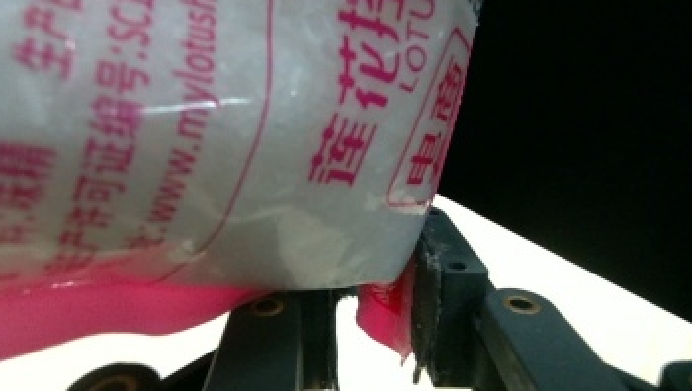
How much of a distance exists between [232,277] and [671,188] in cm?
27.8

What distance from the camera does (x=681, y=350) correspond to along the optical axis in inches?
9.59

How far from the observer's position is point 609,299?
26.9 centimetres

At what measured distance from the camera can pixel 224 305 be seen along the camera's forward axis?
69 mm

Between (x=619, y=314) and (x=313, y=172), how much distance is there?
271 mm

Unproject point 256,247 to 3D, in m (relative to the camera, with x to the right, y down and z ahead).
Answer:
(-0.014, 0.008, 0.064)

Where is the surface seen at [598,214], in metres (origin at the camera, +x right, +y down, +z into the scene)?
(0.159, 0.012, 0.275)

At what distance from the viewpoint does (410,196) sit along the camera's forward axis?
73 mm

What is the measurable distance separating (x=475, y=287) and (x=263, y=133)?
0.151 ft

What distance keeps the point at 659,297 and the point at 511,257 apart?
3.55 inches

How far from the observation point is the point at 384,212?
0.236 ft

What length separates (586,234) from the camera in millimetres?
282

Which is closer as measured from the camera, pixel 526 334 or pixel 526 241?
pixel 526 334

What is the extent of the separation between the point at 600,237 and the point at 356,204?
0.266 m

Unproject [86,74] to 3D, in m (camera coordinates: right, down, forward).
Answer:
(-0.028, -0.013, 0.045)

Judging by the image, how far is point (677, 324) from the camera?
0.855 feet

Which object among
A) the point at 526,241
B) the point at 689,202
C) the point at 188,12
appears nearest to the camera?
the point at 188,12

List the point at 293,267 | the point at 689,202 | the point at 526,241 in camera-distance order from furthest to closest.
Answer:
the point at 526,241
the point at 689,202
the point at 293,267

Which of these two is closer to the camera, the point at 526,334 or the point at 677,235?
the point at 526,334

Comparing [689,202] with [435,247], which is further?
[689,202]

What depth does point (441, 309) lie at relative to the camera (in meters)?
0.076

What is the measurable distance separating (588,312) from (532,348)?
23.2cm

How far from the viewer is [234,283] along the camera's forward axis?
0.068 m
